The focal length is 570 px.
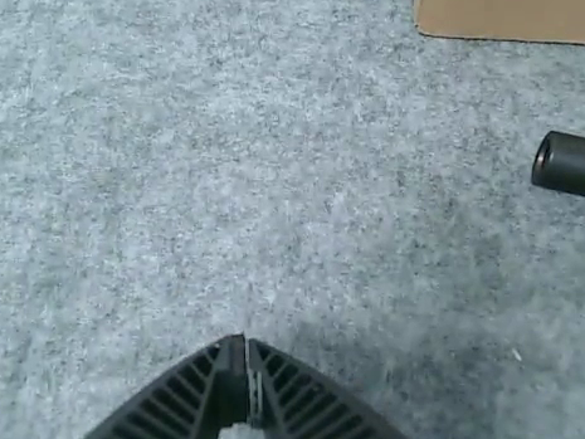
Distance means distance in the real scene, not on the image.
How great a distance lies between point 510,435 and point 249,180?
114 millimetres

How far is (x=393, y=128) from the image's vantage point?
0.691 ft

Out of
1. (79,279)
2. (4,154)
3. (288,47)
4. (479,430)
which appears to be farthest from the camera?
(288,47)

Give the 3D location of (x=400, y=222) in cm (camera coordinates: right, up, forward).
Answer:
(3.6, -0.1, 19.1)

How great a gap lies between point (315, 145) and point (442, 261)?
61mm

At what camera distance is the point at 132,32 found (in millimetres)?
236

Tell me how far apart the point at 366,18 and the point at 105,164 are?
12.1 centimetres

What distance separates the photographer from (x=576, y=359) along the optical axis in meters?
0.169

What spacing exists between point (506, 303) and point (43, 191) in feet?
0.522

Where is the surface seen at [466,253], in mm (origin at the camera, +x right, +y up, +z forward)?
(56, -11, 186)

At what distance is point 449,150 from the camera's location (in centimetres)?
20.6

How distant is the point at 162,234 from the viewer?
190 millimetres

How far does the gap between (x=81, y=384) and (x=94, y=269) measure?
3.7 centimetres

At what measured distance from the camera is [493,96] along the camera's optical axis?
21.8 centimetres

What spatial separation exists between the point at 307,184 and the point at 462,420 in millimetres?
91

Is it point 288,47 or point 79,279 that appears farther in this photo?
point 288,47

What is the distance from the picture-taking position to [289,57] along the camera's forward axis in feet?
0.750

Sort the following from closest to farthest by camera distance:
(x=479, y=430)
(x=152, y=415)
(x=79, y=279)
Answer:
(x=152, y=415) < (x=479, y=430) < (x=79, y=279)

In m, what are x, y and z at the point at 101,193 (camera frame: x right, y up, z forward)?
(-0.067, 0.009, 0.198)

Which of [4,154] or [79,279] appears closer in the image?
[79,279]

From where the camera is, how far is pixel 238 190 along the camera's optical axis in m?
0.198

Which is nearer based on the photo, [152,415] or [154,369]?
[152,415]

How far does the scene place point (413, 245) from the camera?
0.614ft
